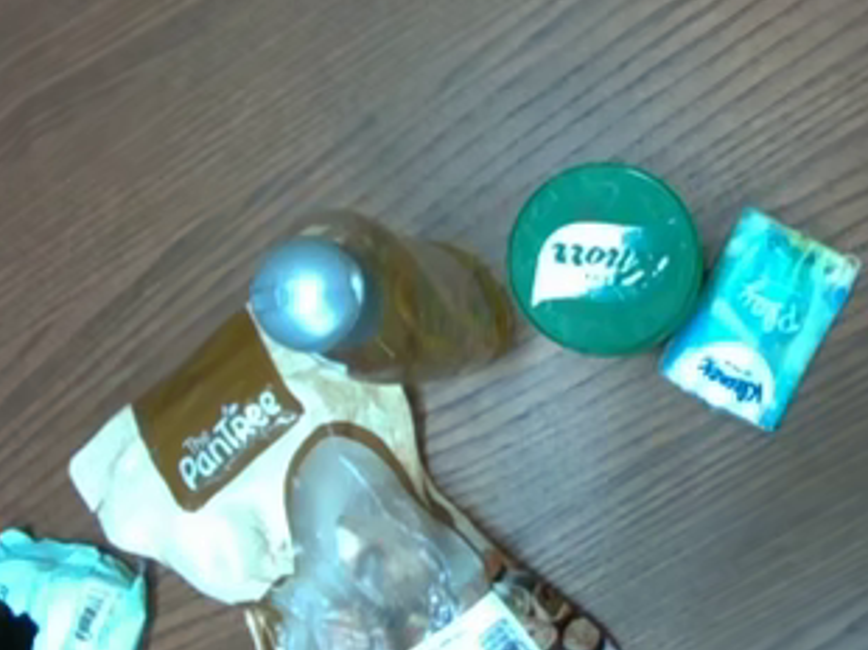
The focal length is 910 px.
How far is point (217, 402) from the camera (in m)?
0.380
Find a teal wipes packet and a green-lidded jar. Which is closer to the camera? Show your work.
Teal wipes packet: pixel (746, 343), depth ≈ 35.1 cm
Green-lidded jar: pixel (603, 250), depth ≈ 29.9 cm
Compare the depths: 29.9 < 35.1
Answer: green-lidded jar
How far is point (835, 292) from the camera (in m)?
0.345
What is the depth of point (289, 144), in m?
0.415
